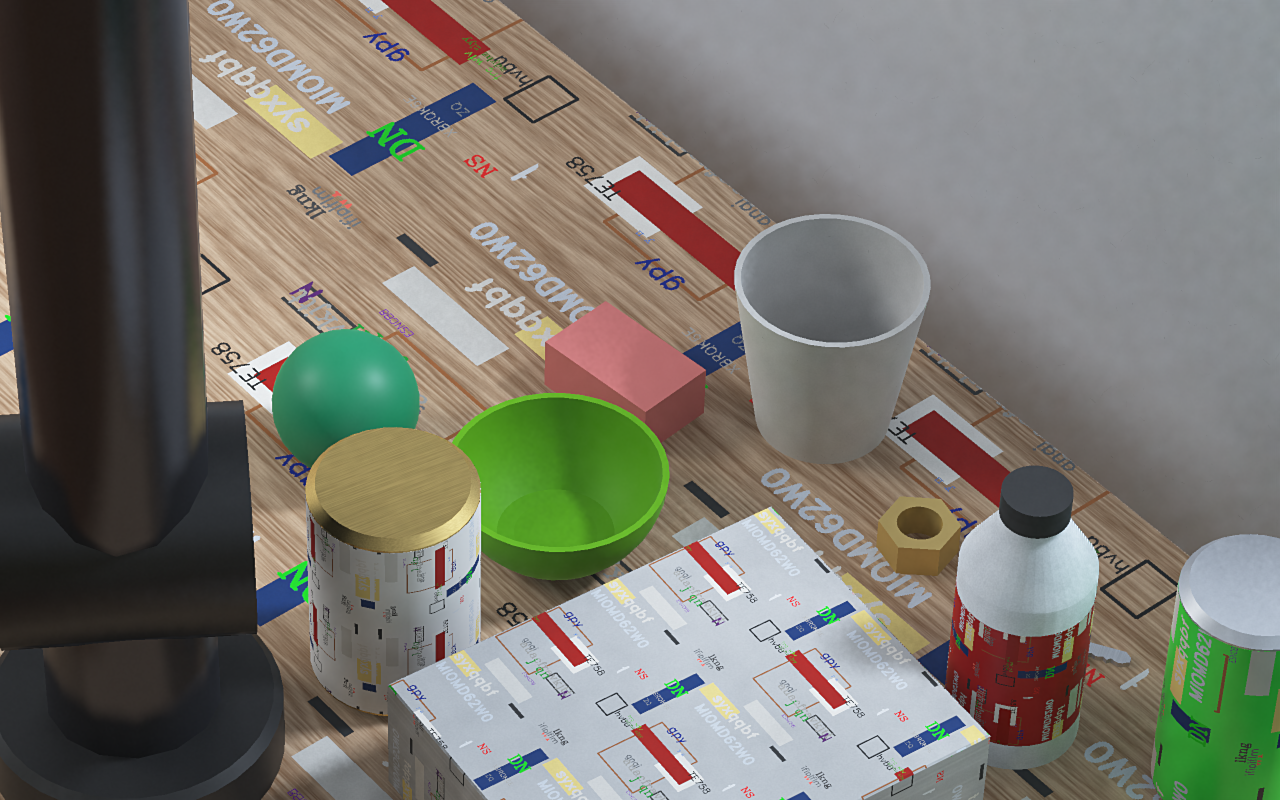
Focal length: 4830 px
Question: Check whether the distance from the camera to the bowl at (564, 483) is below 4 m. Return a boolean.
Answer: true

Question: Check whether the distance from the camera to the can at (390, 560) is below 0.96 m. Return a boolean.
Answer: false

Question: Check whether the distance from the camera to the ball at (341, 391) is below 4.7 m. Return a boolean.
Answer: true

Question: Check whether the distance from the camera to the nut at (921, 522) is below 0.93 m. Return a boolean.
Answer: false

